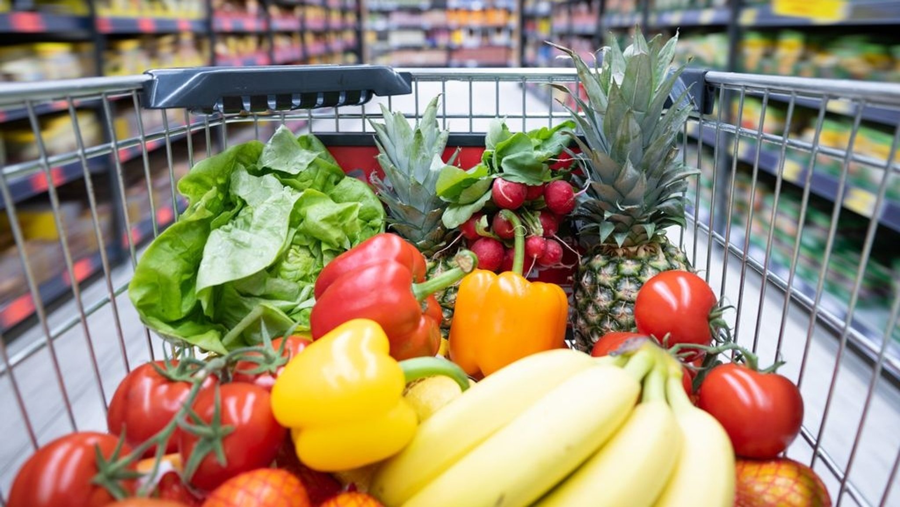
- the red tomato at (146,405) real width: 2.7 inches
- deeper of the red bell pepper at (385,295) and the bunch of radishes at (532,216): The bunch of radishes
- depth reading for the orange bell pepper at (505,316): 25.9 inches
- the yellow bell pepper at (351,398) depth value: 18.8 inches
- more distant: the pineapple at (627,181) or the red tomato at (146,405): The pineapple
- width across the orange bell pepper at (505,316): 3.4 inches
